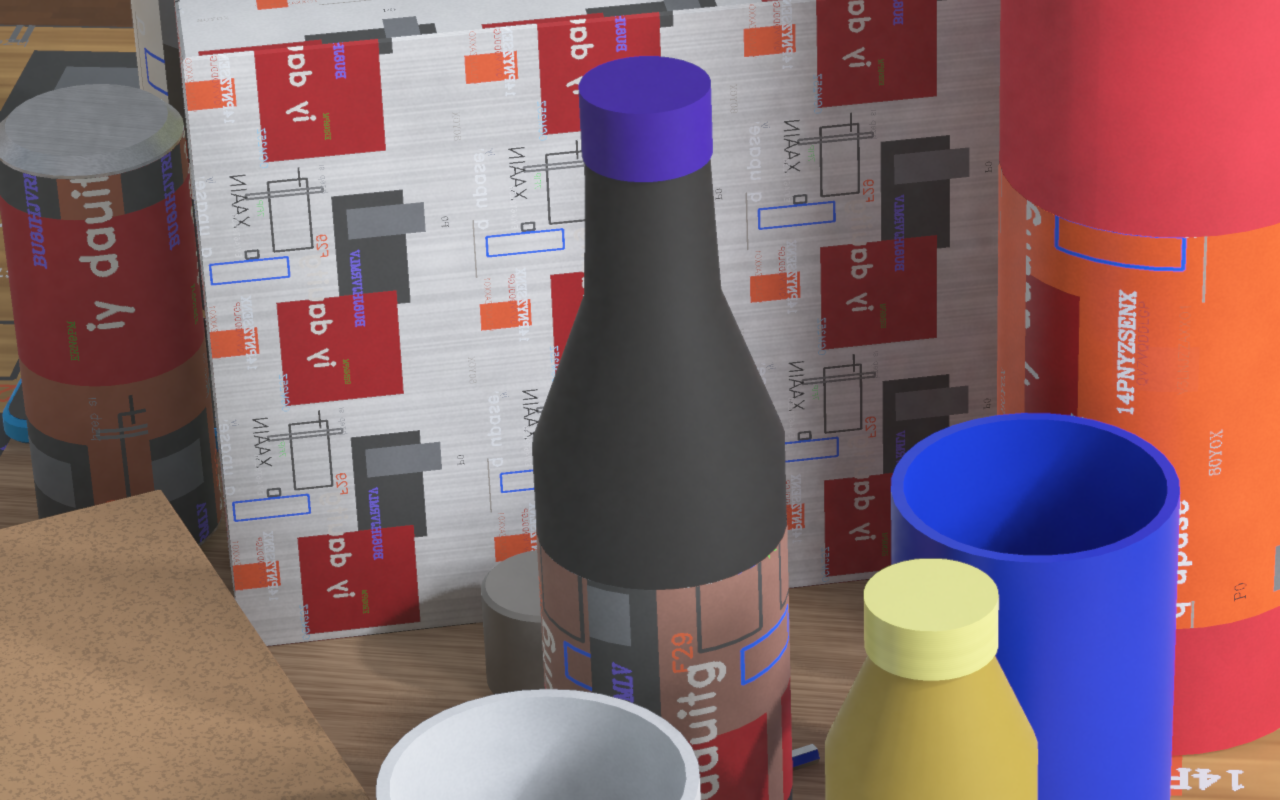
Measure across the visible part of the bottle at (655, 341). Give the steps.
Actual size ≈ 15.9 cm
Edges: (648, 56), (665, 719)
Size in the image = √((665 − 648)² + (719 − 56)²) = 663 px
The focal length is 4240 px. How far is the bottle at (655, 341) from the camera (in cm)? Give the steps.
Depth = focal length × actual size / size in the image = 4240 × 15.9 / 663 = 101.7 cm
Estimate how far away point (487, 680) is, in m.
1.16
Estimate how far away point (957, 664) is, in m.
0.94
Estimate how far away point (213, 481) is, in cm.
122.3
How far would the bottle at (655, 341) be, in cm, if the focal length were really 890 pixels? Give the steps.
Depth = focal length × actual size / size in the image = 890 × 15.9 / 663 = 21.3 cm
